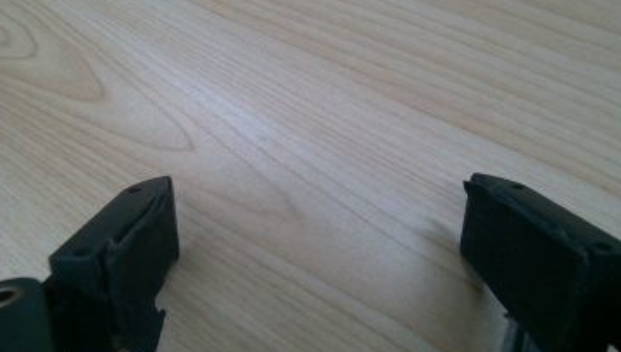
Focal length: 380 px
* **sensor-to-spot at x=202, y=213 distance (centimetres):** 11.0
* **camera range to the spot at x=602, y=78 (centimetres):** 14.2
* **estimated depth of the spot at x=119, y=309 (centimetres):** 5.9
